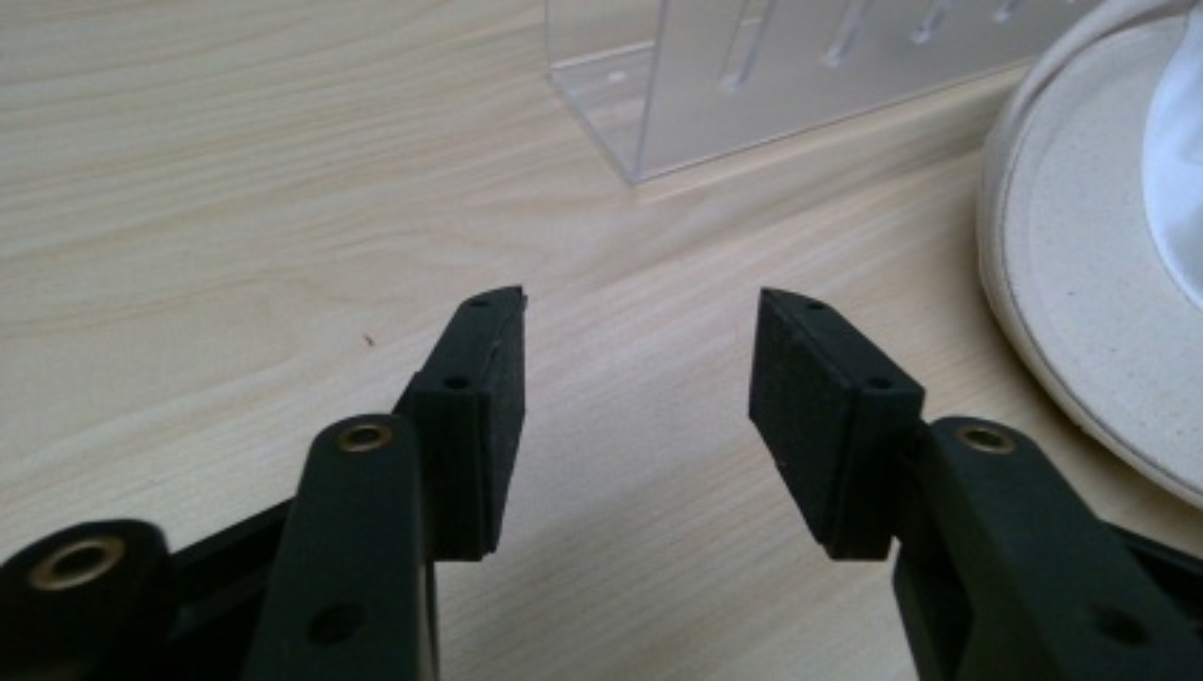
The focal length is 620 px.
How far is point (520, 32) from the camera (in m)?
0.236
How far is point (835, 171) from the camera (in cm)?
20.6
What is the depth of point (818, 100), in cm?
20.4
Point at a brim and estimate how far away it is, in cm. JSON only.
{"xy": [1099, 319], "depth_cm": 15.8}
